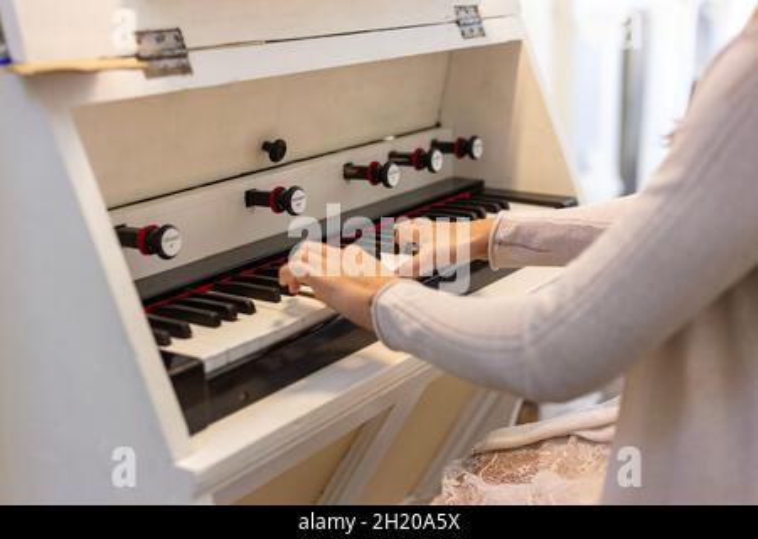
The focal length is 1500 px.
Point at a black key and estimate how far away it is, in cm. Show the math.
Pixel: (189, 315)
Edges: (155, 309), (219, 320)
Size in the image = sqrt((219 - 155)**2 + (320 - 309)**2) = 65 px
Actual size ~ 6.5 cm
Distance = focal length * actual size / size in the image = 1500 * 6.5 / 65 = 150.0 cm
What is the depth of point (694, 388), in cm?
131.2
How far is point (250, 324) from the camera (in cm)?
149.5
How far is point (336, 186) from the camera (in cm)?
181.5
